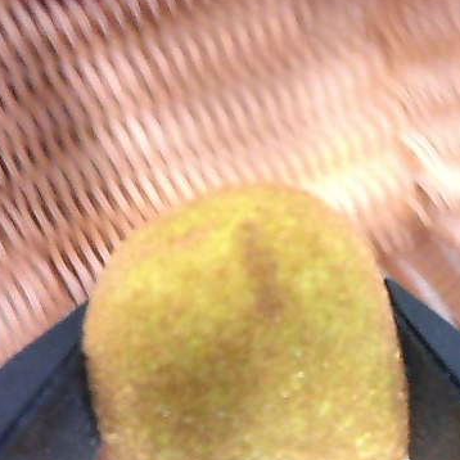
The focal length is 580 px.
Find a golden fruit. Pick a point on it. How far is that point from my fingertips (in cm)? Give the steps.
Where the fingertips would meet: at (257, 298), depth ≈ 12.3 cm
Golden fruit: at (246, 330), depth ≈ 8.1 cm
Ahead = object depth − fingertip depth = 8.1 − 12.3 = -4.2 cm
Right of the fingertips ≈ -0.2 cm
Down from the fingertips ≈ -0.6 cm
Distance = √(ahead² + right² + down²) = √((-4.2)² + (-0.2)² + (-0.6)²) = 4.2 cm
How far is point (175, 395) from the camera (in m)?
0.081
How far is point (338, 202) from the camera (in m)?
0.204
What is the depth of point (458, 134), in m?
0.166
